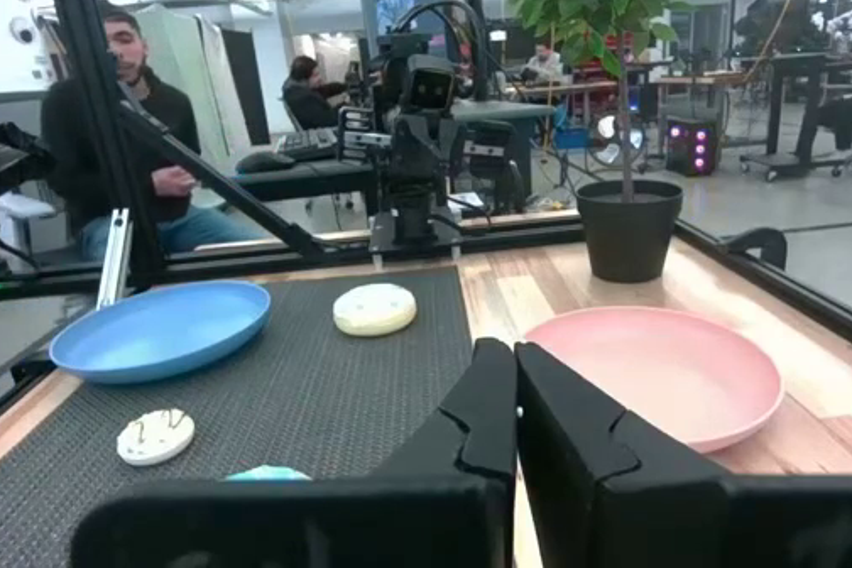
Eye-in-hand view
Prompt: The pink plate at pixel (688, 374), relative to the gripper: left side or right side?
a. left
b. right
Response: b

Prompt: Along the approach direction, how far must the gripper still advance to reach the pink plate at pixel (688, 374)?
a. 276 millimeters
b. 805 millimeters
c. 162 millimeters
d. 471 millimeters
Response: a

